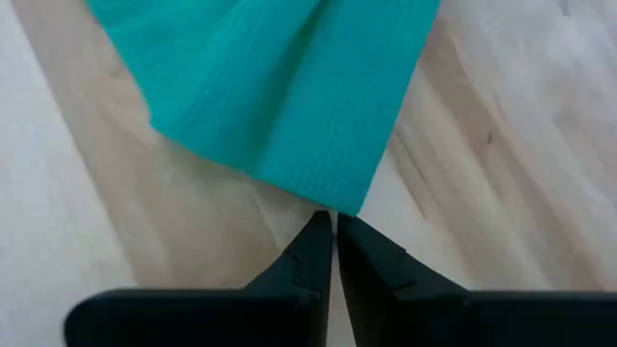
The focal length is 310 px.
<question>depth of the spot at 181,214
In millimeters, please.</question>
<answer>110 millimeters</answer>
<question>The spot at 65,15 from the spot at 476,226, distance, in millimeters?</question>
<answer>177 millimeters</answer>
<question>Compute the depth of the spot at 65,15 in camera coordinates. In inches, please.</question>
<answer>4.5 inches</answer>
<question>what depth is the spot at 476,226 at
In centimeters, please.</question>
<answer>12.4 centimeters</answer>
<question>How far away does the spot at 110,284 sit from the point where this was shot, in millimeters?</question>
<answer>102 millimeters</answer>
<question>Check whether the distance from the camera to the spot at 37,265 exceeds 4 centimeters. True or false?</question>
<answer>true</answer>
